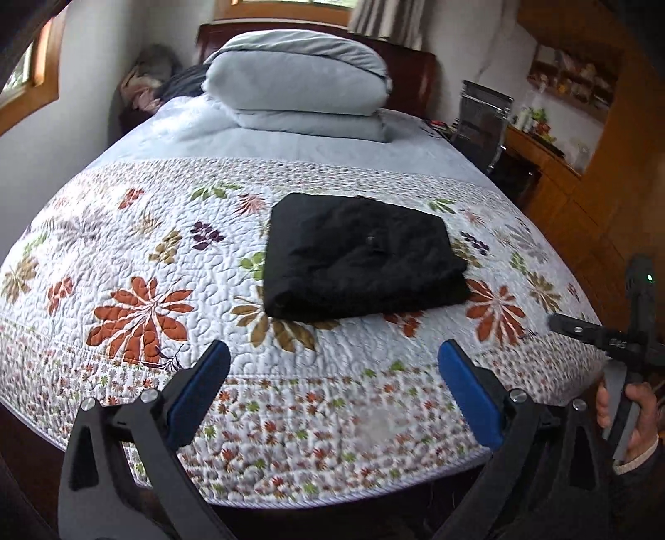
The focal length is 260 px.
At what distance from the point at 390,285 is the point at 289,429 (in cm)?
21.6

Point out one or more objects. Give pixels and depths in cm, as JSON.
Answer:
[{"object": "chair", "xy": [482, 120], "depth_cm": 115.0}, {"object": "folded light blue duvet", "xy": [299, 87], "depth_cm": 73.0}, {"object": "floral quilt", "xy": [145, 257], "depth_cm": 35.2}, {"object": "black pants", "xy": [361, 257], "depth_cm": 36.6}]

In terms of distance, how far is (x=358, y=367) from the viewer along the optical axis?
30.8 centimetres

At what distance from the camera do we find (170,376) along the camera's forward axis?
0.24 meters

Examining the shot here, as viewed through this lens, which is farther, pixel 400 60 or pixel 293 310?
pixel 400 60

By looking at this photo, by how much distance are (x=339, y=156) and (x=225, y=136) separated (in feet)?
1.43

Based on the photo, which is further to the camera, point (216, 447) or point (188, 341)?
point (188, 341)

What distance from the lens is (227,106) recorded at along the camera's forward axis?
77.4 cm

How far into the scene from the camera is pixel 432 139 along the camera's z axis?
48.13 inches

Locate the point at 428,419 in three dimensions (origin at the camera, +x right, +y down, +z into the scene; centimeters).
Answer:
(12.1, 18.7, 27.1)

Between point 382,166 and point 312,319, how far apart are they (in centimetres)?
66.0

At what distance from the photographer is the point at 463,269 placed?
368 mm

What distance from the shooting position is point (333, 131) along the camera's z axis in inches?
35.51

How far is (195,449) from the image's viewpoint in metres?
0.19

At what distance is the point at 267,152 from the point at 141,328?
66.7 cm

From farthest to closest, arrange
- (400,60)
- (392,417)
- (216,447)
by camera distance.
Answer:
1. (400,60)
2. (392,417)
3. (216,447)

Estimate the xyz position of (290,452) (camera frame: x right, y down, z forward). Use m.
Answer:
(-0.047, 0.194, 0.224)

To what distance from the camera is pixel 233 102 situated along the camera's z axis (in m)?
0.74
